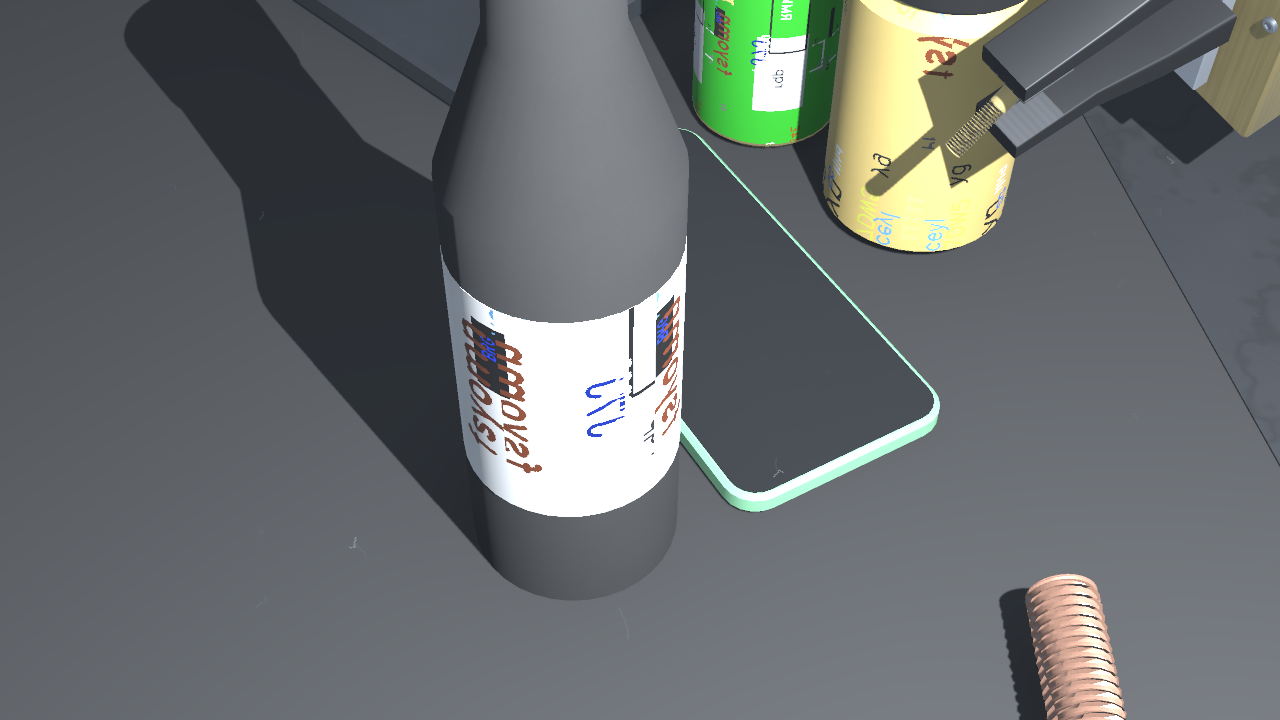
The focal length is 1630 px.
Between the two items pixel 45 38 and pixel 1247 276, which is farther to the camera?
pixel 45 38

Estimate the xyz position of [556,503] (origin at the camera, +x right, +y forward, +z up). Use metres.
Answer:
(-0.022, 0.429, -0.038)

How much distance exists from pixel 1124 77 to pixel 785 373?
0.13 m

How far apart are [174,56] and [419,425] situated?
0.705ft

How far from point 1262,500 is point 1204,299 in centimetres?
8.3

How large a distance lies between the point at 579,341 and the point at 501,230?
0.04 meters

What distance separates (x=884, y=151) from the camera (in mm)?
523

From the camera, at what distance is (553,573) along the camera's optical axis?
453mm

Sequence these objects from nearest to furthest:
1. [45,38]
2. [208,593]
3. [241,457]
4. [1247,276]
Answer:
[208,593] < [241,457] < [1247,276] < [45,38]

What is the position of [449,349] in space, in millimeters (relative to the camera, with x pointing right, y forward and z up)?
(-62, 527, 3)

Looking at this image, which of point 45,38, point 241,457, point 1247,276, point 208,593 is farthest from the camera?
point 45,38

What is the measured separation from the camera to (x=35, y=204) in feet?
1.88

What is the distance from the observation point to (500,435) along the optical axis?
1.364ft

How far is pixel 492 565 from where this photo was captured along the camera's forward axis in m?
0.47

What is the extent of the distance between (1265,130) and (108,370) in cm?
41.7

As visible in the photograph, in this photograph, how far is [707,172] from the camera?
22.53 inches

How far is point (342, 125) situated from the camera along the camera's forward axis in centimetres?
60.1

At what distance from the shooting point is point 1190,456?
0.50m

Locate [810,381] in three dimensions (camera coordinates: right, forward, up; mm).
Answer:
(53, 507, -7)

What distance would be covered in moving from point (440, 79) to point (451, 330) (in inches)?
8.54

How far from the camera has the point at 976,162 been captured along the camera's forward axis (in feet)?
1.72

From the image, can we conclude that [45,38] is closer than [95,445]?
No
